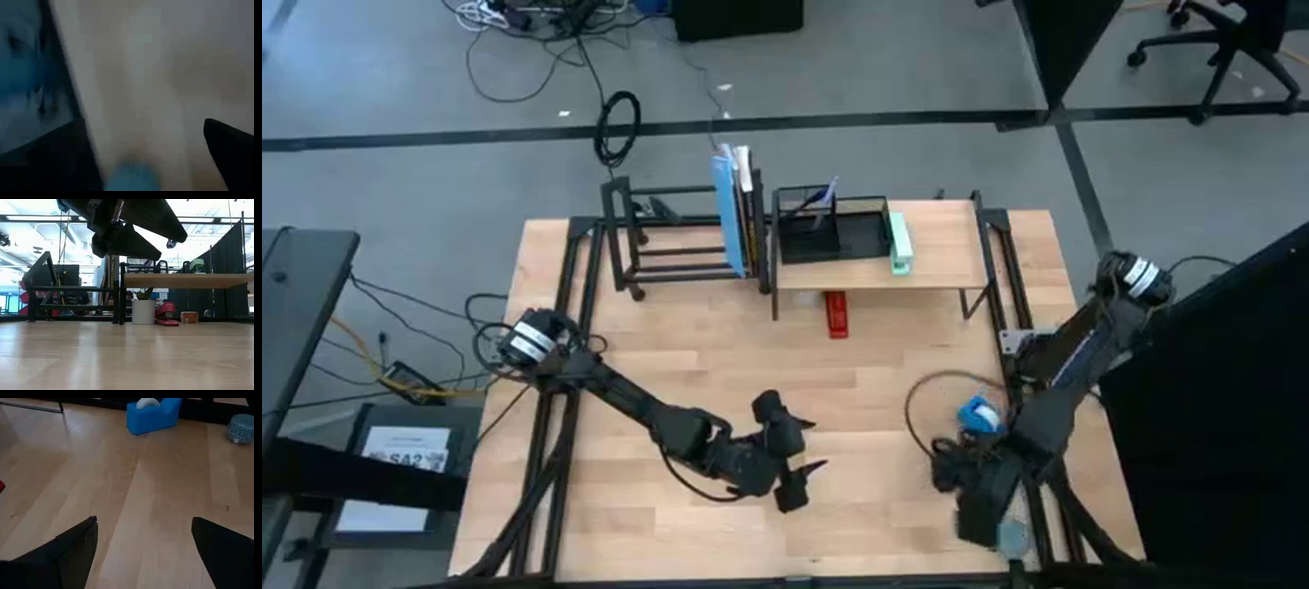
[INFO] the point at (x=240, y=508) vs the point at (x=144, y=580) nearer camera: the point at (x=144, y=580)
[INFO] distance from the point at (x=144, y=580) to the point at (x=99, y=445): 26.4 centimetres
[INFO] the point at (x=248, y=472) → the point at (x=27, y=525) length: 37.4 centimetres
[INFO] the point at (x=175, y=498) depth estimate: 26.6 centimetres
[INFO] the point at (x=248, y=472) depth (from camera): 30.6 centimetres
